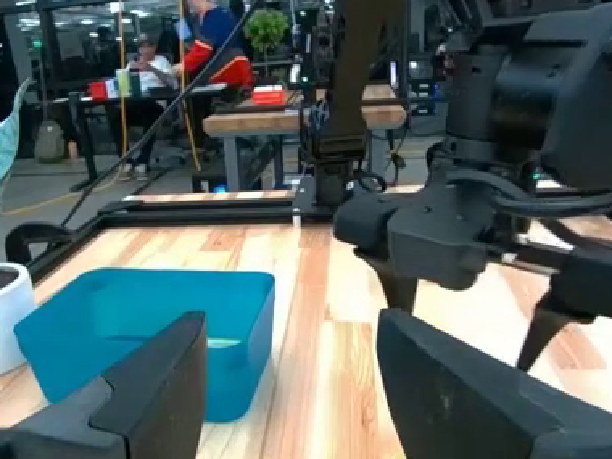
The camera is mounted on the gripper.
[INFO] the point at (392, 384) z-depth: 10 cm
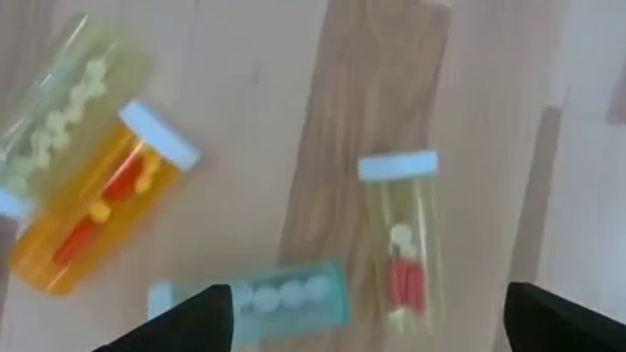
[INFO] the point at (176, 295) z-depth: 16 cm
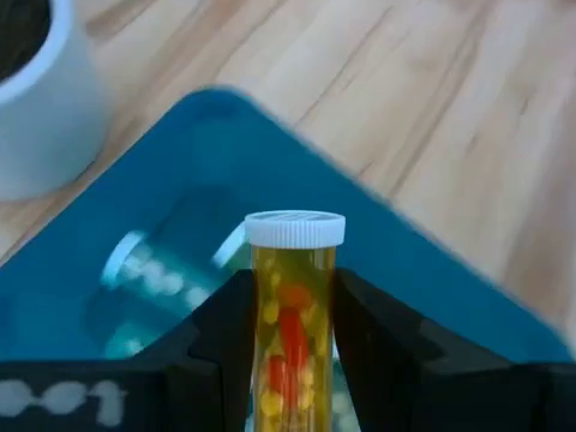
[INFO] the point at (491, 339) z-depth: 15 cm
